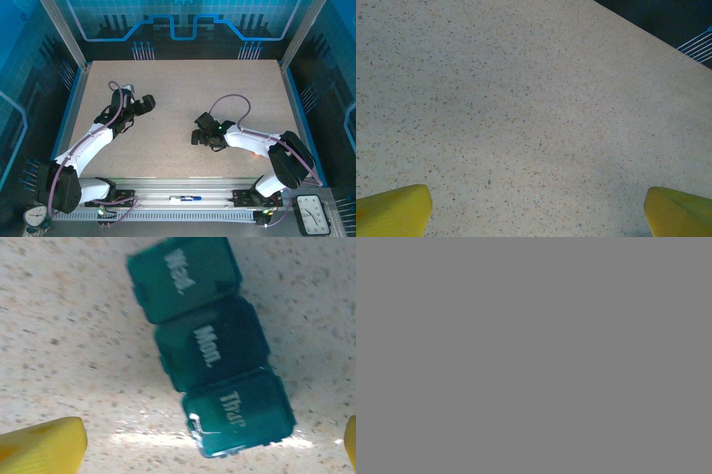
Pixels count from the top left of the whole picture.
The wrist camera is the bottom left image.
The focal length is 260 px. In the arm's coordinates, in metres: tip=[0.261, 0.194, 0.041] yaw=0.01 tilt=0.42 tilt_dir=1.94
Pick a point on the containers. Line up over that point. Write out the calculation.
Containers: at (211, 340)
Where the gripper would land: (218, 420)
Error right in the image ≈ -0.003 m
Error up in the image ≈ 0.032 m
Image right, in the arm's axes = (cos(yaw), sin(yaw)) = (cos(0.01), sin(0.01)) = (1.000, 0.010)
Image up, in the arm's axes = (-sin(yaw), cos(yaw)) = (-0.010, 1.000)
Move = error right * image right + error up * image up = -0.003 * (1.000, 0.010) + 0.032 * (-0.010, 1.000) = (-0.003, 0.032) m
Target = tip + move = (0.261, 0.194) + (-0.003, 0.032) = (0.258, 0.226) m
Distance to move = sqrt((-0.003)^2 + 0.032^2) = 0.032 m
Lined up already (within 0.02 m)? 0.032 >= 0.02, so no
